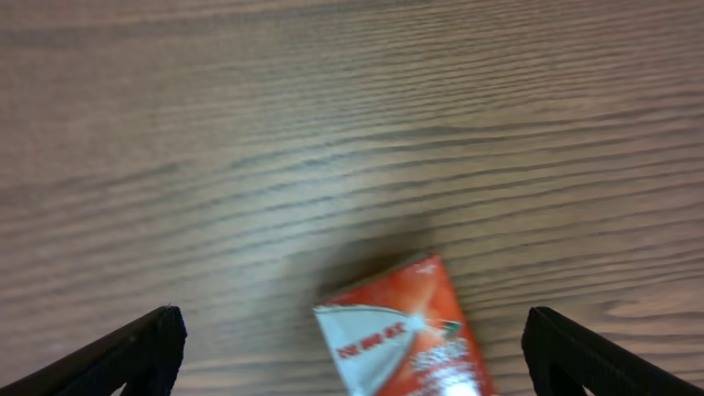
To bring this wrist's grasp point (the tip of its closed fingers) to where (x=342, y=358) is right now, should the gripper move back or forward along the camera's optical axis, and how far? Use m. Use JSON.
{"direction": "forward", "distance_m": 0.083}

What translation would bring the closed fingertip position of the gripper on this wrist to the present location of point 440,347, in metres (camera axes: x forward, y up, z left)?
(0.084, -0.041, -0.046)

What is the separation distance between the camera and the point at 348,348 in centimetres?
17.7

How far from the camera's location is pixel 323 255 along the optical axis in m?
0.211

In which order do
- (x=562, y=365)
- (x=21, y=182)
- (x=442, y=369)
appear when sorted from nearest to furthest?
(x=562, y=365), (x=442, y=369), (x=21, y=182)

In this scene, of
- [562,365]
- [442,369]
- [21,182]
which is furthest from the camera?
[21,182]

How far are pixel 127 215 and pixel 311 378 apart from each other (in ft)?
0.479

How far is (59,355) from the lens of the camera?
0.207m

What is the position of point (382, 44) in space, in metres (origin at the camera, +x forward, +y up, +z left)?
(0.217, 0.093, -0.020)

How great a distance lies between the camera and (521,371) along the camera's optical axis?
0.209 meters

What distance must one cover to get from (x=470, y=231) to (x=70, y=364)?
193mm

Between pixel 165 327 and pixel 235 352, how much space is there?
135 millimetres

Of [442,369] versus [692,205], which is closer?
[442,369]

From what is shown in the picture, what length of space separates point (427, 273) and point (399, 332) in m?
0.033

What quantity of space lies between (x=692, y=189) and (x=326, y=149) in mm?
224

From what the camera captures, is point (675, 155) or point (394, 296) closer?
point (394, 296)

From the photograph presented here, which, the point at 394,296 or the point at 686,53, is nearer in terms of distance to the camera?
the point at 394,296

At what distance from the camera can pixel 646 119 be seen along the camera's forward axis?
21.7 cm

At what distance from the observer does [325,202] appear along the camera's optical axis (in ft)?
0.696

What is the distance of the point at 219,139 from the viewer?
0.213 meters

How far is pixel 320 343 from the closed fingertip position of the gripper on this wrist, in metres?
0.125

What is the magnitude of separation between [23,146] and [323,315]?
20.6 cm

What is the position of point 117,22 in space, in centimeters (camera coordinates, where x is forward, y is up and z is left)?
(21.6, 10.6, 14.2)

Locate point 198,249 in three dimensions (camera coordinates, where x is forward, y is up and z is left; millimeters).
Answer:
(210, -31, 89)

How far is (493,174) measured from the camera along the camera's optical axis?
21.4 centimetres

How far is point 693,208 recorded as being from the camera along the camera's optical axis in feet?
0.703

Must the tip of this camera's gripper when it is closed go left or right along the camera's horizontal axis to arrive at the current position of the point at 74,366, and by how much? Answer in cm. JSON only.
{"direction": "left", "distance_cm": 4.9}
